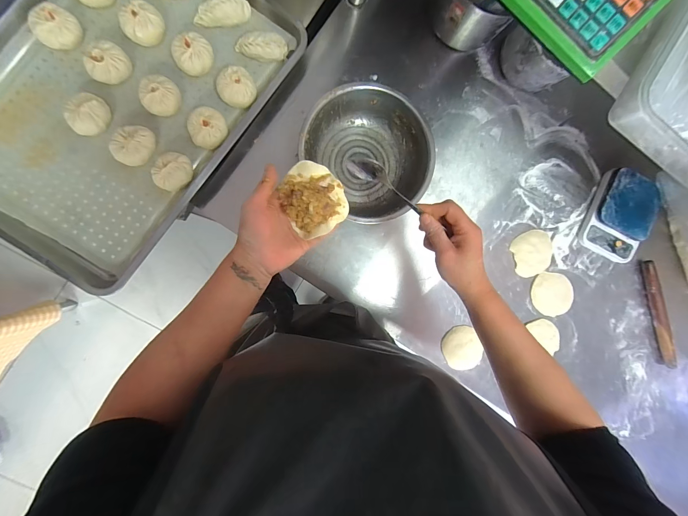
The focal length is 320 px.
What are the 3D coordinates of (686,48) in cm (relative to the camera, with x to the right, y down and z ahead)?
(41.1, -25.2, 38.1)

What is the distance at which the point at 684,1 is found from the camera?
0.39m

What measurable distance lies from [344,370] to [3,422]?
170.0 centimetres

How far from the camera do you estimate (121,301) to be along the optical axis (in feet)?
4.48

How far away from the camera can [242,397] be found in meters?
0.24

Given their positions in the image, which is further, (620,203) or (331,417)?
(620,203)

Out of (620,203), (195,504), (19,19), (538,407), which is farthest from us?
(620,203)

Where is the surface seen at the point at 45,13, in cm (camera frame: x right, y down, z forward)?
(-47.4, -38.8, 50.3)

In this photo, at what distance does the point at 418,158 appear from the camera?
593 millimetres

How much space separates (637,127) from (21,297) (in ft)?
6.51

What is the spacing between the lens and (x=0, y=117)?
0.53m

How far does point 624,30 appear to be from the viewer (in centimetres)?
36.2

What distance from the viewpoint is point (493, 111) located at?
0.67 metres

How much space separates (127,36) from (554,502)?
2.664 ft

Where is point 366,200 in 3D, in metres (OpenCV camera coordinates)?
(0.045, -0.115, 0.632)

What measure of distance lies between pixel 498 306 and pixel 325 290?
33.3 centimetres

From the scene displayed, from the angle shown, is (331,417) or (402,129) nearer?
(331,417)

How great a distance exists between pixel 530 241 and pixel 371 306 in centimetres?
37.5

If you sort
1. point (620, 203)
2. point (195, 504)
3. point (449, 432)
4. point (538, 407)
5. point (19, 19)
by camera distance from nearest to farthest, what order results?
point (195, 504) → point (449, 432) → point (538, 407) → point (19, 19) → point (620, 203)

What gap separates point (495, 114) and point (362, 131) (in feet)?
0.94

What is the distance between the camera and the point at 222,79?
0.55 m

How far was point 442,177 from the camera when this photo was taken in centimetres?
65.6
